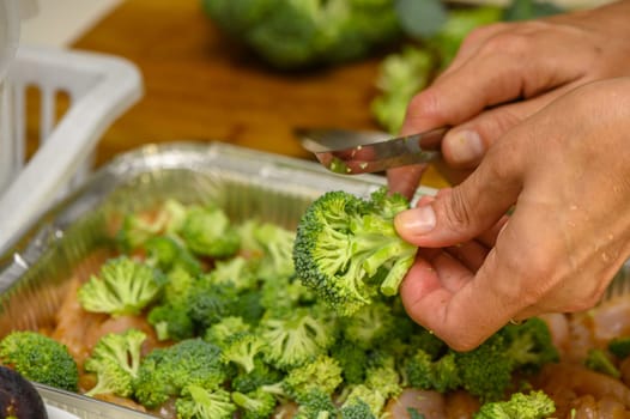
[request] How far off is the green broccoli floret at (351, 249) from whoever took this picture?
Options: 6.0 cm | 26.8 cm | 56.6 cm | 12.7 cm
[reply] 56.6 cm
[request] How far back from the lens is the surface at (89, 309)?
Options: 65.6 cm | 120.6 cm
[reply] 65.6 cm
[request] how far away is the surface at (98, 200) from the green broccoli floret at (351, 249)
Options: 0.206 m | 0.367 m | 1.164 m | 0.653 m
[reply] 0.206 m
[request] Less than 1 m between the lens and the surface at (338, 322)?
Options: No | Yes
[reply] Yes
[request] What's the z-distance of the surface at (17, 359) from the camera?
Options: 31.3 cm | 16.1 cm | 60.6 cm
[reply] 60.6 cm
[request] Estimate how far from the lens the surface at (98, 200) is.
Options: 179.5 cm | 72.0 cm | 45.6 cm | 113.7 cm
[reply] 72.0 cm
